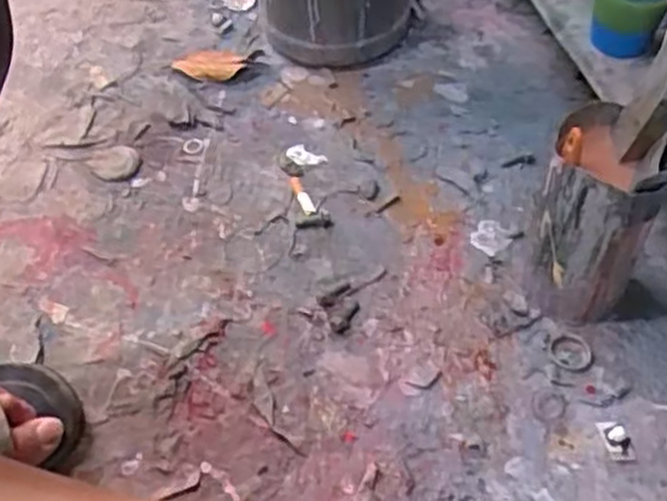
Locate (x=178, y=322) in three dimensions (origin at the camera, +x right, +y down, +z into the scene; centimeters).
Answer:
(-13.2, 6.0, 67.8)

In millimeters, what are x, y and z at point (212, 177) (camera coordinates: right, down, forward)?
(-120, -72, 777)

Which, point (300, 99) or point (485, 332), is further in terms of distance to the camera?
point (300, 99)

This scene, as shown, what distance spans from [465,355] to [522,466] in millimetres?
96

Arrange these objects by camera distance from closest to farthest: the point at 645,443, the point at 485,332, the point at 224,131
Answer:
the point at 645,443 < the point at 485,332 < the point at 224,131

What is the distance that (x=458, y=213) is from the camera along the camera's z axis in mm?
741

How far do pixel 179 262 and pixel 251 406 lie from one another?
0.16 metres

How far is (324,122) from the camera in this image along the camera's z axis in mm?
812

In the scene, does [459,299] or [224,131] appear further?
[224,131]

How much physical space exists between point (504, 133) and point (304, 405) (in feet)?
1.16

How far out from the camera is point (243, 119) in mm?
832

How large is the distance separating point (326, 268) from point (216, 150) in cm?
18.6

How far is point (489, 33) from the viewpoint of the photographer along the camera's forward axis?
89.6cm

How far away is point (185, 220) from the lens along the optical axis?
0.75m

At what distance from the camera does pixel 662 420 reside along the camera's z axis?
616 millimetres

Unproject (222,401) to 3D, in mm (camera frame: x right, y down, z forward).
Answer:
(-88, 118, 636)

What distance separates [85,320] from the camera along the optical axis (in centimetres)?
68.3

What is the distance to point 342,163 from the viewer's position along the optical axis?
2.552ft

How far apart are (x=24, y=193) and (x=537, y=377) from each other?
508 mm

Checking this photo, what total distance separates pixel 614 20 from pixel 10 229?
1.882ft

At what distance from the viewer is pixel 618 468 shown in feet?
1.94

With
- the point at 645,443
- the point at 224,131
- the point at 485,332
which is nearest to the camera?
the point at 645,443

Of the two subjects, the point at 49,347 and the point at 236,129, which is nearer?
the point at 49,347
